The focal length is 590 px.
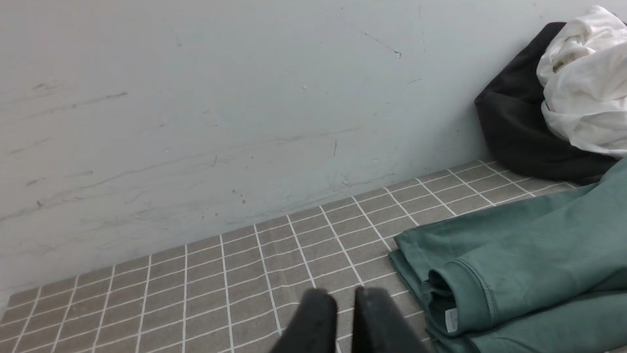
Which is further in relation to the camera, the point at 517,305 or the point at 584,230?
the point at 584,230

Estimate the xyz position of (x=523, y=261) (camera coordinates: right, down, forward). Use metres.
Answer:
(0.185, 0.075, 0.516)

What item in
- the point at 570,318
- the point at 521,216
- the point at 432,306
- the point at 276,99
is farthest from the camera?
the point at 276,99

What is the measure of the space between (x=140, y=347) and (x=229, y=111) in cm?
30.1

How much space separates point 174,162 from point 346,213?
236 mm

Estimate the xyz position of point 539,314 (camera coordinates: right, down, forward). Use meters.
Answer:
(0.181, 0.111, 0.467)

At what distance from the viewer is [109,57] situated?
27.47 inches

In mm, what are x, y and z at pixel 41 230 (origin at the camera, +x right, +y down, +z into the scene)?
(-355, 71, 787)

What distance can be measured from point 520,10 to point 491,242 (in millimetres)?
359

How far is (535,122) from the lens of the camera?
0.729 meters

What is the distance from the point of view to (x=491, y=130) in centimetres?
76.0

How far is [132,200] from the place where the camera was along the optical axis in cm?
78.9

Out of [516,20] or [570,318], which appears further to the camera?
[516,20]

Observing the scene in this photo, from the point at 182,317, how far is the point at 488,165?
469 millimetres

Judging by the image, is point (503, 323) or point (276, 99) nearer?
point (503, 323)

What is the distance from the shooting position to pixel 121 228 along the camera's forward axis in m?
0.804

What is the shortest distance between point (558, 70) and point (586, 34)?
0.052 m

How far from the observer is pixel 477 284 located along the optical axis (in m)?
0.485

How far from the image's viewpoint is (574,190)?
649 mm

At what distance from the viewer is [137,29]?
27.16 inches

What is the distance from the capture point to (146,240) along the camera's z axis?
817mm

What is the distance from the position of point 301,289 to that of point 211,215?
0.223 metres

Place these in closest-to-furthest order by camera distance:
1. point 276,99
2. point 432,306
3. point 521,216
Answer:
point 432,306, point 521,216, point 276,99
